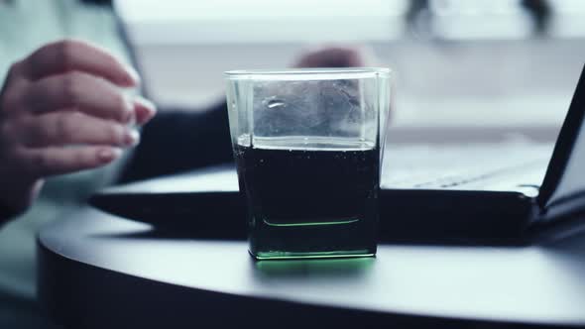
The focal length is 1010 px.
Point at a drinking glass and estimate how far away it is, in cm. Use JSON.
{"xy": [308, 159], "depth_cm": 49.7}
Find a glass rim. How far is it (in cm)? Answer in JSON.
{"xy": [306, 73], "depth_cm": 48.9}
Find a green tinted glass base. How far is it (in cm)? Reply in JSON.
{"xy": [311, 255], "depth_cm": 50.2}
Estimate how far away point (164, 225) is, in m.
0.593
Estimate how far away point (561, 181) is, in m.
0.512
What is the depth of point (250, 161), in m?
0.504
